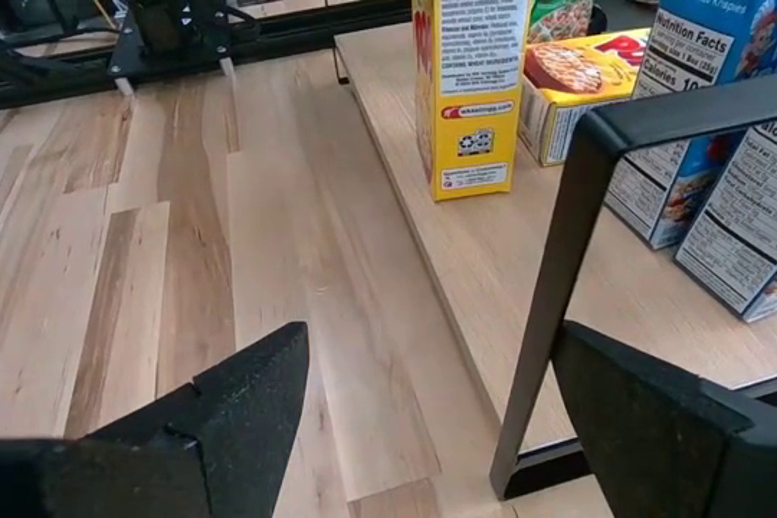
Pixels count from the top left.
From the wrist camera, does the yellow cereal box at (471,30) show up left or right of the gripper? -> right
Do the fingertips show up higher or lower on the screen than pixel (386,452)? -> higher
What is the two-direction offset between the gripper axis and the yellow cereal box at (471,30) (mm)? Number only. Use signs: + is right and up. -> 24, 77
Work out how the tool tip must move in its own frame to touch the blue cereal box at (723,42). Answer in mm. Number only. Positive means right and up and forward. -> 113, 70, 95
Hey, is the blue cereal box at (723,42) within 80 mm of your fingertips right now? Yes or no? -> no
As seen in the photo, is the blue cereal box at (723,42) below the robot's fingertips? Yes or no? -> no
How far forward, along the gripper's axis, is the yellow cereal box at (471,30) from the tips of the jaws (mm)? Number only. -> 133
